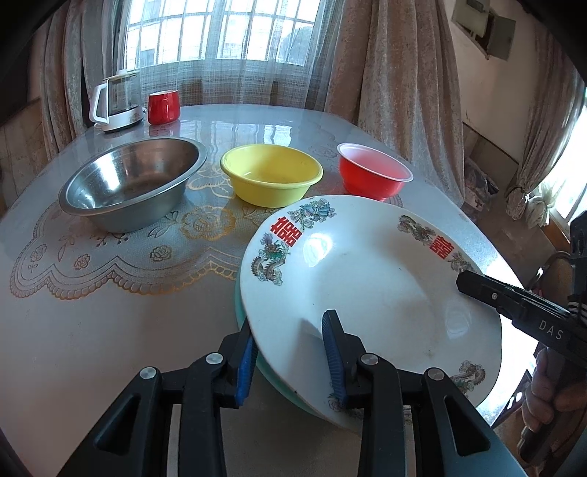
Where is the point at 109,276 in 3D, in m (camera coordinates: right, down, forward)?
(-0.159, 0.018, 0.149)

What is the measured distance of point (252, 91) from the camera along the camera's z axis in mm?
818

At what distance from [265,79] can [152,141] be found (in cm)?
88.6

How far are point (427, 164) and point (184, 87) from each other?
4.214 ft

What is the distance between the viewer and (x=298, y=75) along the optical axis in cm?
82.1

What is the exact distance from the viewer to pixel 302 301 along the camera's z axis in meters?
0.140

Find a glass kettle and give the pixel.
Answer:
(117,102)

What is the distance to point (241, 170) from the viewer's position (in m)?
0.265

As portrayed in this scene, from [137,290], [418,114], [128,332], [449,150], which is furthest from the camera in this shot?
[449,150]

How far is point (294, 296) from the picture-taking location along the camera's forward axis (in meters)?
0.136

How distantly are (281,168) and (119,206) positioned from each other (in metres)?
0.208

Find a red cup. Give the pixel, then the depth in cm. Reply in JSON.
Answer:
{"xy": [163, 106], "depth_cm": 39.6}

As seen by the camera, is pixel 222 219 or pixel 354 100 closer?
pixel 222 219

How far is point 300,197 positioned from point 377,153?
0.589ft

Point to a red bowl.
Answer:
(374,172)

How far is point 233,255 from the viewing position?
0.192 m

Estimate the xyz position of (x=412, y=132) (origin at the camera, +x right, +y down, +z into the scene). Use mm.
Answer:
(538, -553, 789)

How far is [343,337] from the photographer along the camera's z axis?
93mm

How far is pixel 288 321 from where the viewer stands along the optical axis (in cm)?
11.3

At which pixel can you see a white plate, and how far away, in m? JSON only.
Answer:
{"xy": [367, 279], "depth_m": 0.177}

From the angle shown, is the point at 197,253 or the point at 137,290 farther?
the point at 197,253

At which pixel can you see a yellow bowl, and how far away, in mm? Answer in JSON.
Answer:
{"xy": [270, 172], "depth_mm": 286}

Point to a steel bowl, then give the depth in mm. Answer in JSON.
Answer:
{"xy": [128, 183], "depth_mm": 224}
